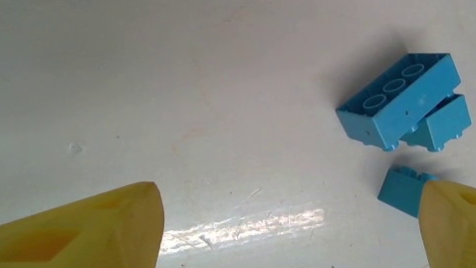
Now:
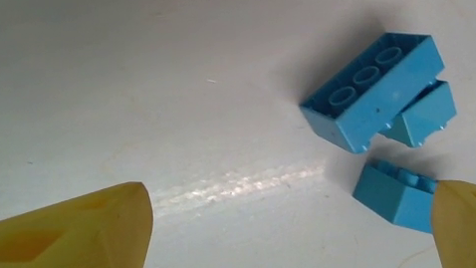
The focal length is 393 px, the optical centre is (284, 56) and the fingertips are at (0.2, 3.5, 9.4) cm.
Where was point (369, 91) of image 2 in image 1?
[399, 96]
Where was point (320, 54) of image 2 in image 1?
[354, 66]
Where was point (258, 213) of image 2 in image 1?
[295, 208]
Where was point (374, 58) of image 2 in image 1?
[400, 72]
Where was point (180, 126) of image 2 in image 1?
[238, 119]
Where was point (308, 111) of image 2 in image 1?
[344, 114]
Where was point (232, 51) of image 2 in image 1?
[283, 58]
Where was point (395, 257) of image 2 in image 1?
[414, 262]
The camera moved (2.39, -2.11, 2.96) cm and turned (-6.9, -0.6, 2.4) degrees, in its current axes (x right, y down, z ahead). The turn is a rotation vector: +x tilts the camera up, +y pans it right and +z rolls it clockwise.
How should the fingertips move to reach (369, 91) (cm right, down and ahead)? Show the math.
In image 1: (399, 96)
Lens distortion: small
Without the rotation = (399, 96) rotated by (6.9, 0.6, -2.4) degrees = (404, 44)
Shift in y = 44 - 91 = -47 px
Pixels from centre = 44 - 56 = -12 px
Depth = (focal length * move down - pixels from centre * move ahead) / shift = (393 * (-2.11) - (-12) * 2.96) / (-47) = (-829.23 - (-35.52)) / (-47) = -793.71 / (-47) = 16.9 cm
Right of the camera = (x - centre x) * depth / focal length = (369 - 284) * 16.9 / 393 = 3.7 cm
Down from the camera = (y - centre y) * depth / focal length = (91 - 56) * 16.9 / 393 = 1.5 cm
Offset = (right, down, depth) - fingertips = (3.7, 1.5, 16.9) - (0.2, 3.5, 9.4) = (3.5, -2.0, 7.5) cm
Is that point where the fingertips would close? no
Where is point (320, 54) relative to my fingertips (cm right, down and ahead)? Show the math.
In image 1: (354, 66)
Lens distortion: small
Without the rotation = (354, 66) rotated by (6.9, 0.6, -2.4) degrees = (358, 15)
Shift in y = 15 - 54 = -39 px
Pixels from centre = 15 - 56 = -41 px
Depth = (focal length * move down - pixels from centre * move ahead) / shift = (393 * (-2.11) - (-41) * 2.96) / (-39) = (-829.23 - (-121.36)) / (-39) = -707.87 / (-39) = 18.2 cm
Right of the camera = (x - centre x) * depth / focal length = (320 - 284) * 18.2 / 393 = 1.7 cm
Down from the camera = (y - centre y) * depth / focal length = (54 - 56) * 18.2 / 393 = -0.1 cm
Offset = (right, down, depth) - fingertips = (1.7, -0.1, 18.2) - (0.2, 3.5, 9.4) = (1.5, -3.6, 8.8) cm
Is that point where the fingertips would close? no
